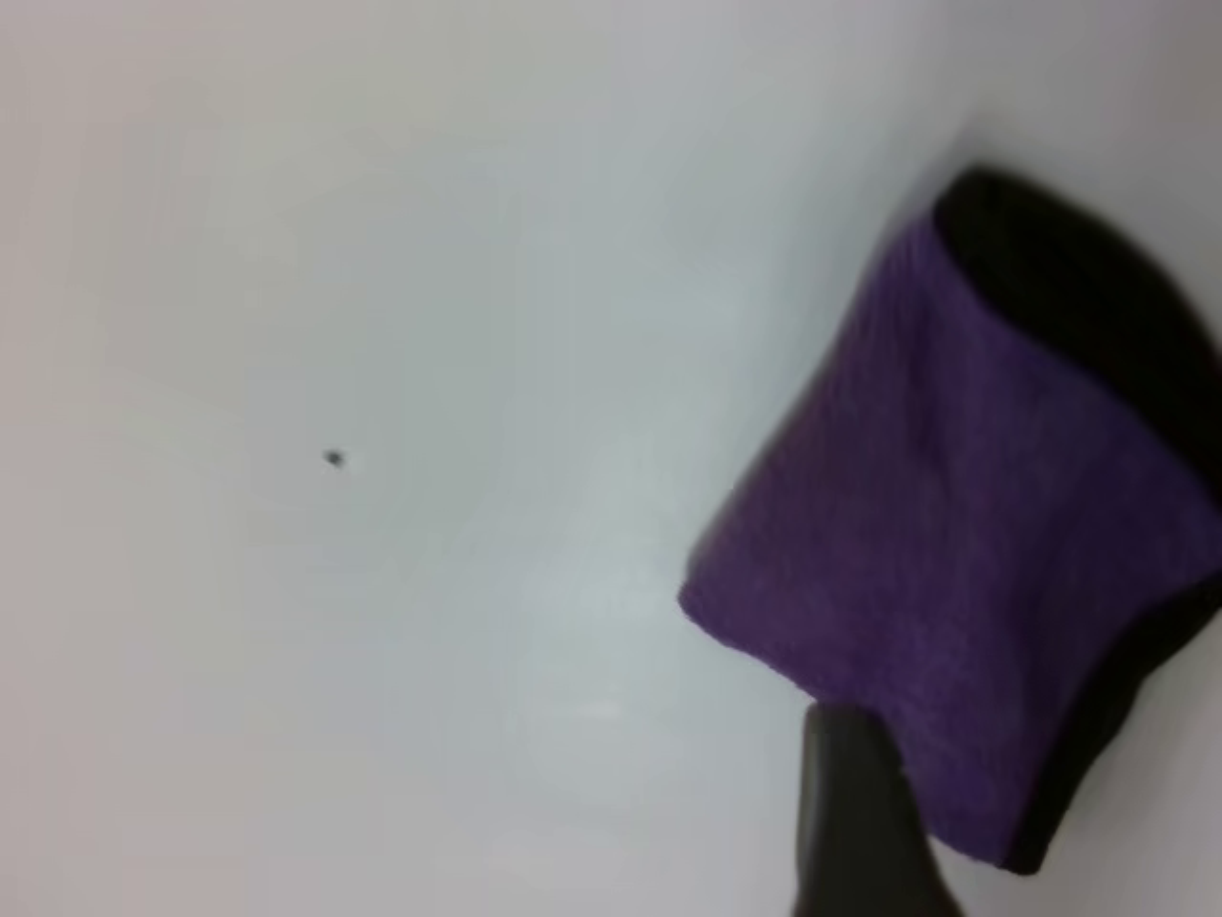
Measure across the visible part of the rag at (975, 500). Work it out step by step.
True span ≈ 10.2 cm
Opposite edges: (811, 385), (1182, 645)
Span in pixels = √((1182 - 811)² + (645 - 385)²) = 453 px
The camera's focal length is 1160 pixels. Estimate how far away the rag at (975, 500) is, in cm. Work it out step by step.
Depth = focal length · true span / span in pixels = 1160 · 10.2 / 453 = 26.1 cm
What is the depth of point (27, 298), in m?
0.276
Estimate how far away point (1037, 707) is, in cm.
26.9
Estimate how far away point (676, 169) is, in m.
0.242
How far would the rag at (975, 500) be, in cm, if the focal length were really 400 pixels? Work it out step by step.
Depth = focal length · true span / span in pixels = 400 · 10.2 / 453 = 9.0 cm
